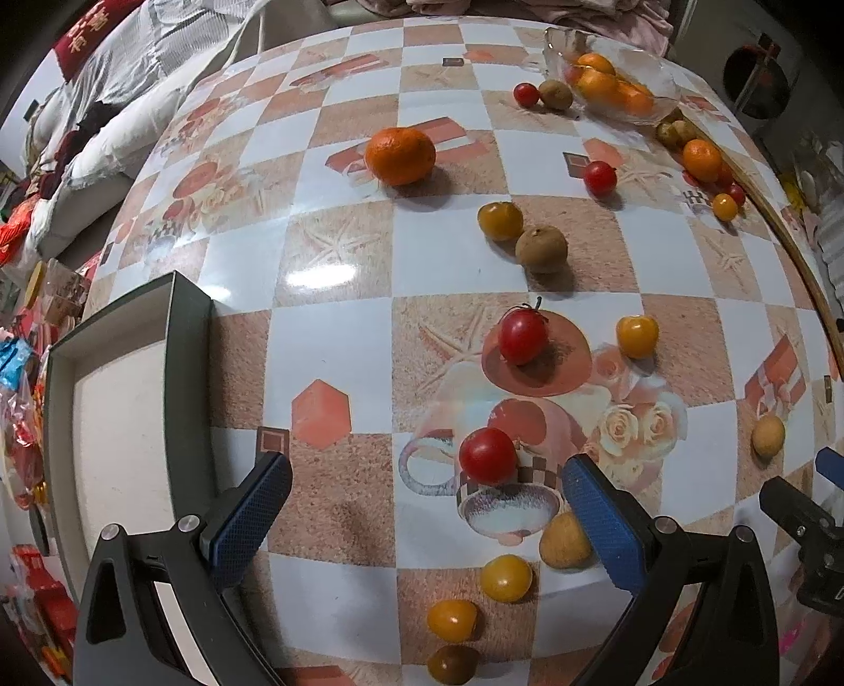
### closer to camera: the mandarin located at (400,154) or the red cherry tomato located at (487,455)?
Should be the red cherry tomato.

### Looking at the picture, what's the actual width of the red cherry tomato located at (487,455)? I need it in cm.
Close to 2cm.

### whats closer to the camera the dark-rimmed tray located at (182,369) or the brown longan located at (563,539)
Going with the brown longan.

